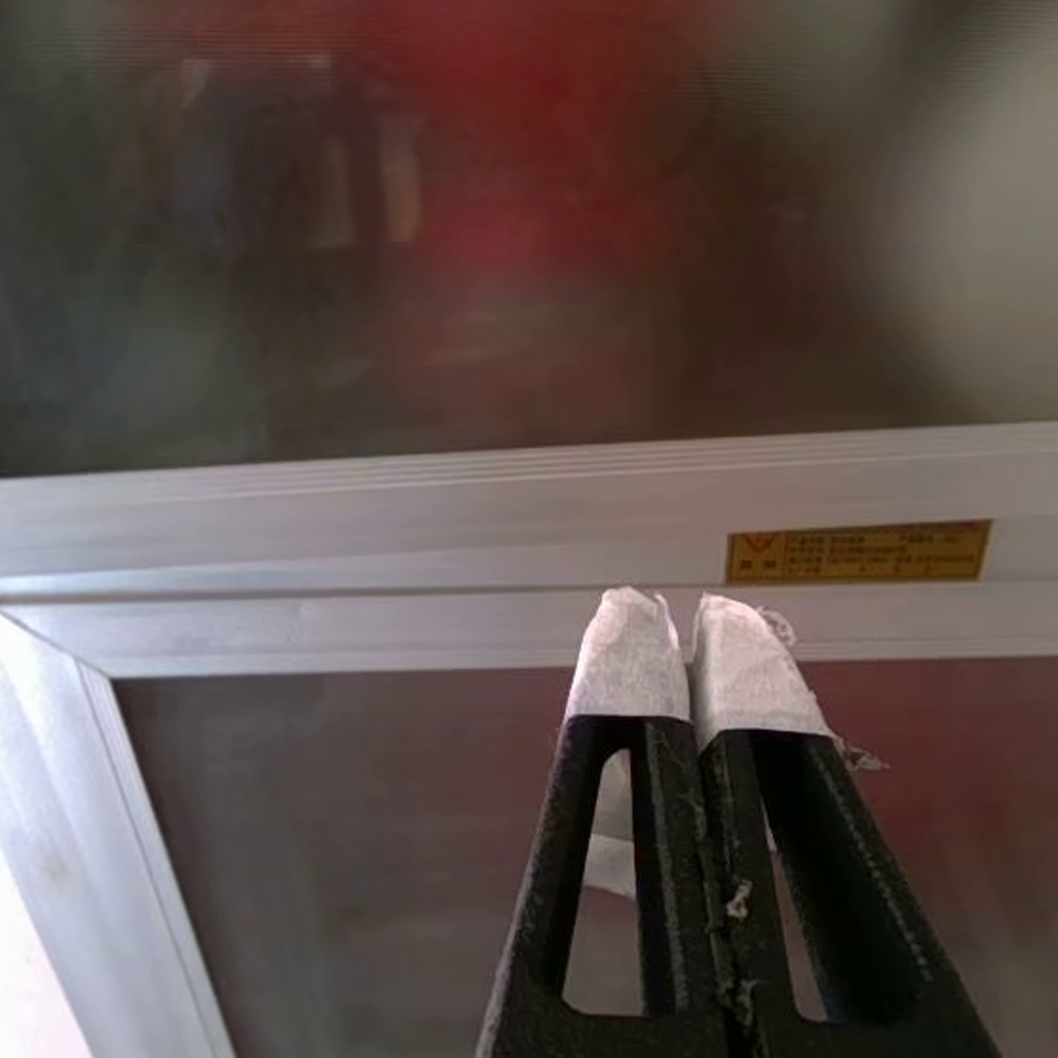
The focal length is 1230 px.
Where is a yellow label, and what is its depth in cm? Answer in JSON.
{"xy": [857, 551], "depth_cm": 42.4}
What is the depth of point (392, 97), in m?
0.34
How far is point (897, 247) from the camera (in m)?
0.36
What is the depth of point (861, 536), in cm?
42.0
